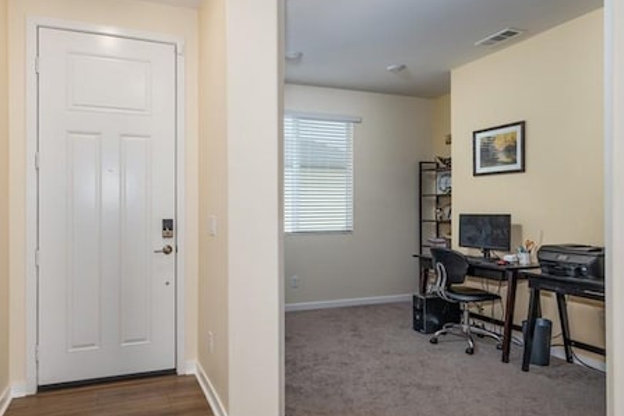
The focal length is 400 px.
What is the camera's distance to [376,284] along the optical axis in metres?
5.26

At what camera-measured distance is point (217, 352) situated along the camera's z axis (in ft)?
7.66

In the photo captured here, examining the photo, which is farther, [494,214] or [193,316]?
[494,214]

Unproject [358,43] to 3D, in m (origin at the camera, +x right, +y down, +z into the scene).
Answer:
(0.40, -1.47, 3.63)

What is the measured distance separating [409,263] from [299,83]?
2.74 m

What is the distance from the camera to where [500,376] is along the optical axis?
307 centimetres

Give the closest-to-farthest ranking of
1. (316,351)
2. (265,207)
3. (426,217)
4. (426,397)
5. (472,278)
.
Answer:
(265,207) < (426,397) < (316,351) < (472,278) < (426,217)

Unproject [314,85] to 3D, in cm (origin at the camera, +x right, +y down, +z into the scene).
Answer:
(2, -148, 486)

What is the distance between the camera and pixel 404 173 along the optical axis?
5422 mm

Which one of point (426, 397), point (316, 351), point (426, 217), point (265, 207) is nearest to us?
point (265, 207)

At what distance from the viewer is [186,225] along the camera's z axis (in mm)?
2815

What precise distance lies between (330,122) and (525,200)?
2.27 meters

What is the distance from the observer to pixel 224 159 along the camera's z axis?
2165 mm

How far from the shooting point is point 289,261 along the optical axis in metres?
4.80

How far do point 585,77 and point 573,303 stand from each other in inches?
70.2

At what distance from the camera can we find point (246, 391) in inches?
81.4

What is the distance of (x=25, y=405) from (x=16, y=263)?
87cm

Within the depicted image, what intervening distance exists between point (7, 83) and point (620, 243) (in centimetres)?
325

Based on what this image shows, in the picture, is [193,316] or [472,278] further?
[472,278]

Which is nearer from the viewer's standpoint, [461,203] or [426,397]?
[426,397]

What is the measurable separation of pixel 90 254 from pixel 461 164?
3.70 m

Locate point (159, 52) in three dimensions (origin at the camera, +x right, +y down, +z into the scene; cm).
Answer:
(-109, -111, 275)

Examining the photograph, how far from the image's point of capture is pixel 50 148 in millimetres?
2464
